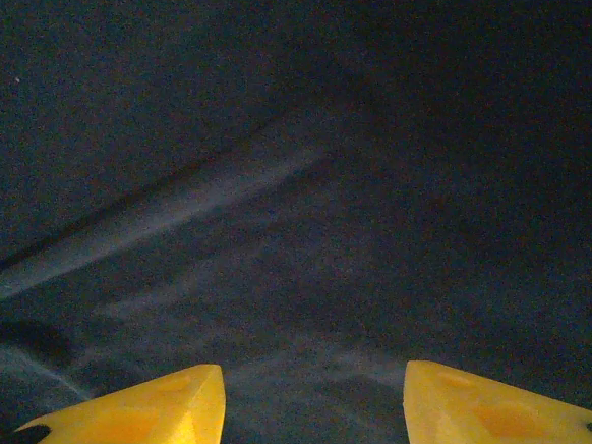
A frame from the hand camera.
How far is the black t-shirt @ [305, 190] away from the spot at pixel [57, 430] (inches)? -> 4.8 in.
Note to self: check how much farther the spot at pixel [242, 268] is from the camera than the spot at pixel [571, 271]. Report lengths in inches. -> 2.2 in.
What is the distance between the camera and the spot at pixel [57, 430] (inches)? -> 2.4 in.
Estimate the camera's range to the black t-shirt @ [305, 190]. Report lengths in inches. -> 6.6 in.
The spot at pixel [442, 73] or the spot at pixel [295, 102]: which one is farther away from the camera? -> The spot at pixel [295, 102].
